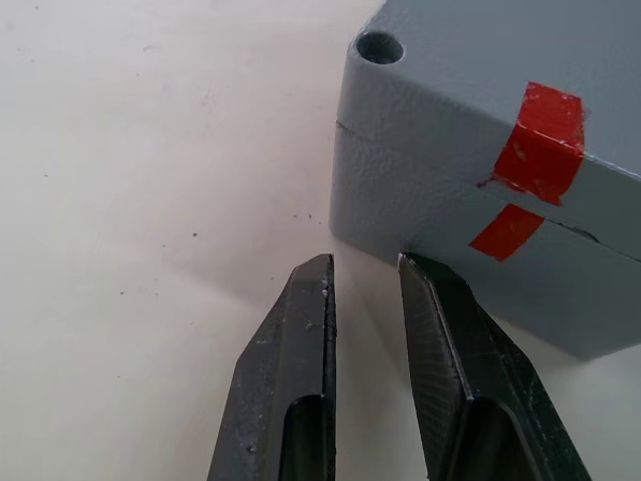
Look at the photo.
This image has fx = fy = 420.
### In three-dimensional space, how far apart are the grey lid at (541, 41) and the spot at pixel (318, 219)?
6.6 centimeters

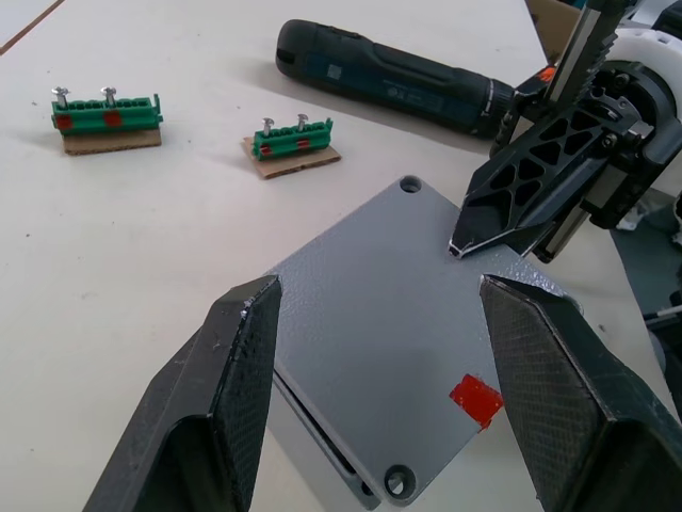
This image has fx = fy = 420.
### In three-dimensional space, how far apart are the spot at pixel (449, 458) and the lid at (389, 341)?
3.2 centimeters

